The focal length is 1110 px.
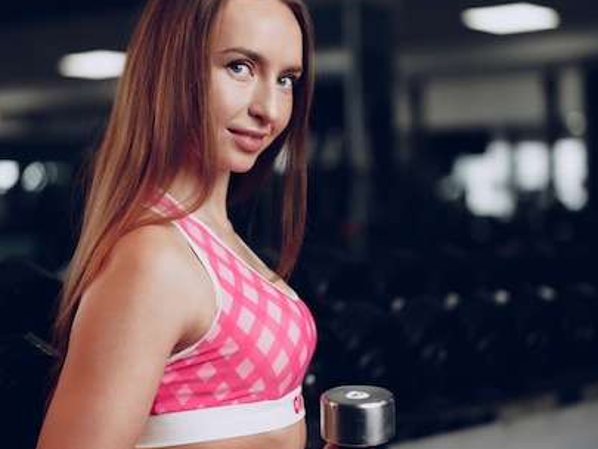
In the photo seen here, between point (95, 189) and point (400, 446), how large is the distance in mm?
1365

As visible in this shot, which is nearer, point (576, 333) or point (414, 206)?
point (576, 333)

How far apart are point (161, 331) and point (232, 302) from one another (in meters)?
0.09

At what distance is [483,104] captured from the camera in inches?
319

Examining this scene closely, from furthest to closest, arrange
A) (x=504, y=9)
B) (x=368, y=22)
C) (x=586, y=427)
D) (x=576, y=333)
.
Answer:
(x=504, y=9), (x=368, y=22), (x=586, y=427), (x=576, y=333)

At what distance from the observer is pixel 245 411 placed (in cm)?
91

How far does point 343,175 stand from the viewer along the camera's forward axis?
3942 mm

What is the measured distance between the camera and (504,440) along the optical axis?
94.5 inches

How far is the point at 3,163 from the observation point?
4.20m

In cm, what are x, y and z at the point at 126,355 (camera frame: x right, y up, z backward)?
(-12, -9, -79)

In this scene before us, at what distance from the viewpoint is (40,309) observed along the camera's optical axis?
137 centimetres

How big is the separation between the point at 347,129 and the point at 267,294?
3.00 meters

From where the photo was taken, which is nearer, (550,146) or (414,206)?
(414,206)

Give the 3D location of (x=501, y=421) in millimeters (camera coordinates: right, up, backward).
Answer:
(462, -450, -2526)

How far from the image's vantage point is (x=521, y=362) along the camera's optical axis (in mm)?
1921

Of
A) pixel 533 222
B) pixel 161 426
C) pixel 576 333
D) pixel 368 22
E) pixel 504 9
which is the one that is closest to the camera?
pixel 161 426

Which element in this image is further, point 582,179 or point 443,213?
point 582,179

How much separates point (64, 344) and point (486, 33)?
5.47m

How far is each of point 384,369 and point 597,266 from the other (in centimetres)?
116

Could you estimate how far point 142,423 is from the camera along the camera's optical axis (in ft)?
2.65

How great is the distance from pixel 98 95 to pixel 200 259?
22.1 ft

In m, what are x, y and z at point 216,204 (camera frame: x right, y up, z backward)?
(-0.07, 0.02, -1.00)

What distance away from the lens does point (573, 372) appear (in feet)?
6.77
